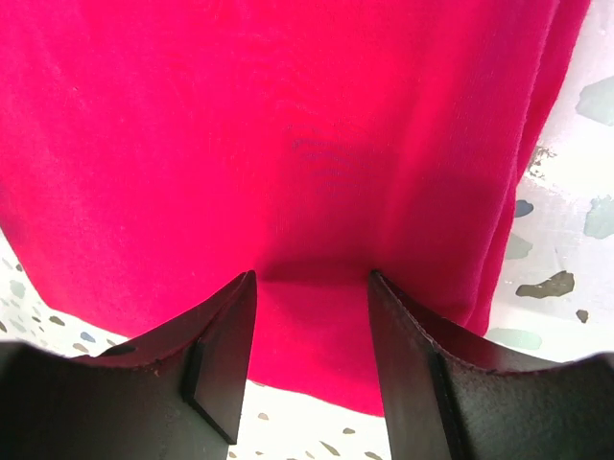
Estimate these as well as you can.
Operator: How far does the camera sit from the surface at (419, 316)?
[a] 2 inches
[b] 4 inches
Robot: b
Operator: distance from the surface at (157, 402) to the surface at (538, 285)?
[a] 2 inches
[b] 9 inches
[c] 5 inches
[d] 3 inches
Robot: c
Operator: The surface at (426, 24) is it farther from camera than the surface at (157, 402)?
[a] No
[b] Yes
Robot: b
